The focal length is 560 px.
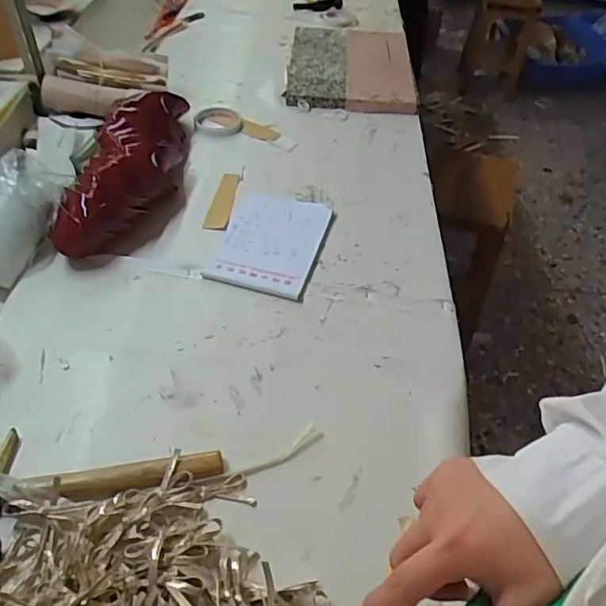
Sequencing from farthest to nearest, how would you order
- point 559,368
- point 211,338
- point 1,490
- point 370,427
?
point 559,368 > point 211,338 > point 370,427 > point 1,490

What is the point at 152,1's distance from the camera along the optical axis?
1871 mm

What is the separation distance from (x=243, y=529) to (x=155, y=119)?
728 mm

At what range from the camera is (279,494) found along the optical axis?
59.3cm

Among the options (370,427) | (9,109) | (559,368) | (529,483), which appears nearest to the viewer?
(529,483)

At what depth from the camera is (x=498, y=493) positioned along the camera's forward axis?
315 mm

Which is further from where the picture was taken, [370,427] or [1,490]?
[370,427]

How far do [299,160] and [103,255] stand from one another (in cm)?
41.0

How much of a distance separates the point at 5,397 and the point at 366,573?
17.76 inches

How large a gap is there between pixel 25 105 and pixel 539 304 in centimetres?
157.1

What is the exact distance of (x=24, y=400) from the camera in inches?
25.82

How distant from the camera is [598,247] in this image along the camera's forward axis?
2.08 meters

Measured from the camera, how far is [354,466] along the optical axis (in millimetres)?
623

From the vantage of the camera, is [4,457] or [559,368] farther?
[559,368]

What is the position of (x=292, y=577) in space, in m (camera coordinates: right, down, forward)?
(-0.010, 0.260, 0.533)

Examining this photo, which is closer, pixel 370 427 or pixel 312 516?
pixel 312 516

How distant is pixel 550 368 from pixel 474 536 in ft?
4.98

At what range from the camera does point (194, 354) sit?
72.0 centimetres

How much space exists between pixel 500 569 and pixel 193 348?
0.50 metres

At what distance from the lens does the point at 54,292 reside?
770 millimetres

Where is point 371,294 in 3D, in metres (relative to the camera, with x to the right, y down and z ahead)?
(0.099, -0.012, 0.810)

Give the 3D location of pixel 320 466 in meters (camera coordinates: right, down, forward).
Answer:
(0.020, 0.180, 0.619)

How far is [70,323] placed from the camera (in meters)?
0.73
